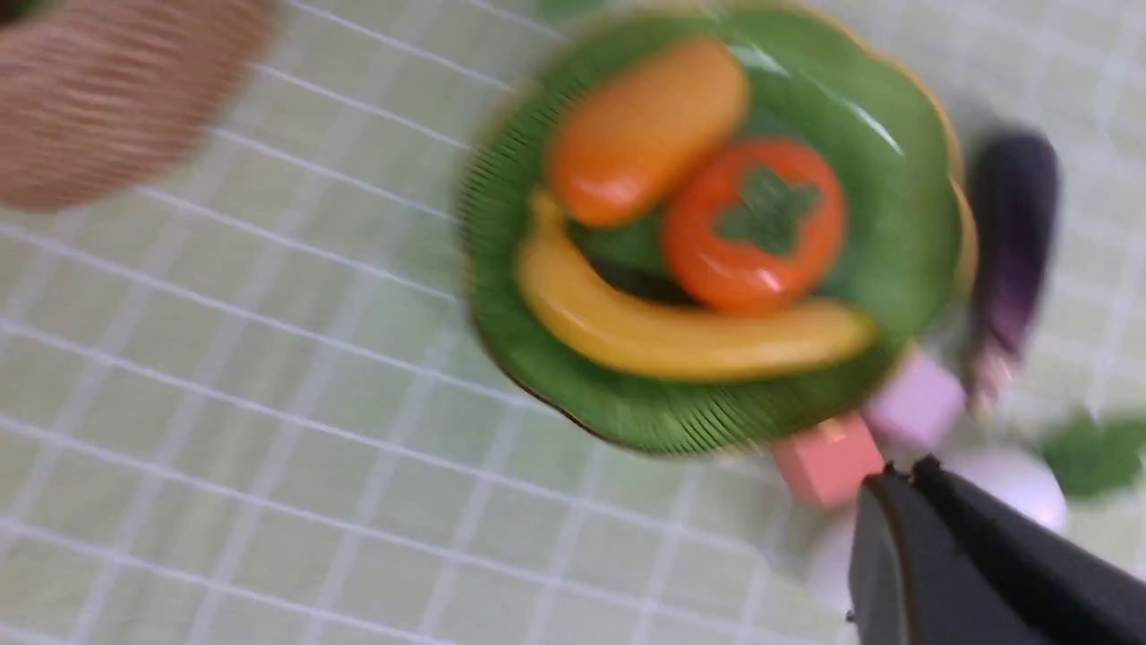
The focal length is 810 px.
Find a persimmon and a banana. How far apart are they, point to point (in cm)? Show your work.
Persimmon: at (754, 231), depth ≈ 31.7 cm
Banana: at (674, 343), depth ≈ 32.9 cm
Gap in the image plane ≈ 5.3 cm
Depth gap = 32.9 − 31.7 = 1.2 cm
Total distance = √(gap in the image plane² + depth gap²) = √(5.3² + 1.2²) = 5.4 cm
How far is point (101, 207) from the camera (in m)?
0.38
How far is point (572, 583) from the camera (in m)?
0.38
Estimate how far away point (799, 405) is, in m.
0.34
